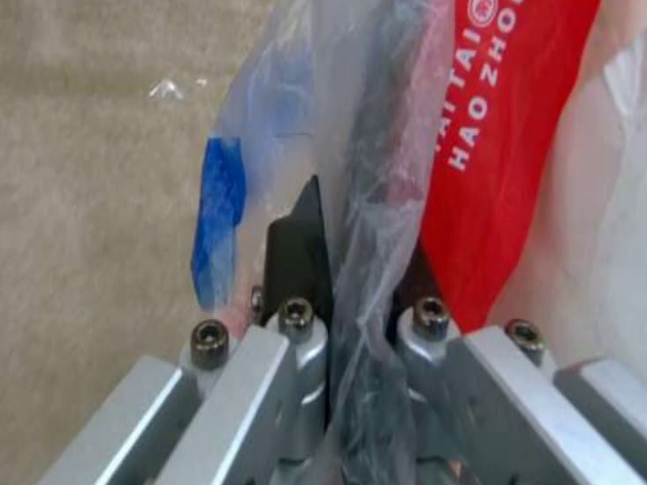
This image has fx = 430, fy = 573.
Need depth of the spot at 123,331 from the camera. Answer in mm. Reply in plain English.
About 504 mm from the camera.
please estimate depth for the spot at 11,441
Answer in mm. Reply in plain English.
415 mm from the camera.
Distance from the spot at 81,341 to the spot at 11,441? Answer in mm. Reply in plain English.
Estimated: 96 mm.
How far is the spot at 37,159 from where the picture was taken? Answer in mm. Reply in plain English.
I'd estimate 527 mm.
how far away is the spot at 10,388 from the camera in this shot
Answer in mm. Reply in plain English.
I'd say 429 mm.
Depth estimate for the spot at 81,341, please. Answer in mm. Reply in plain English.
Looks like 478 mm.
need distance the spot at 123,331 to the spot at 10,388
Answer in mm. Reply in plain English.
The distance is about 118 mm.
